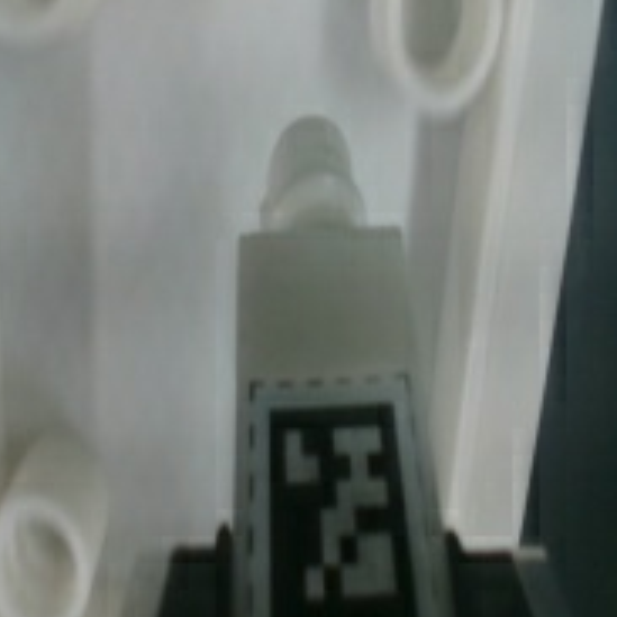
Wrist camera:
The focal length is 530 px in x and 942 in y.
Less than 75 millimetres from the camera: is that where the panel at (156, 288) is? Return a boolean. False
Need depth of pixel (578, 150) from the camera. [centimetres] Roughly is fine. Roughly 19 centimetres from the viewpoint.
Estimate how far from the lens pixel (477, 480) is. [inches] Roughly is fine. The depth is 8 inches.
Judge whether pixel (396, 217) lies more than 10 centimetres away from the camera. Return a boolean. True
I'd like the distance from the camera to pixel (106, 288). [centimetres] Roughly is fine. 18 centimetres from the camera.
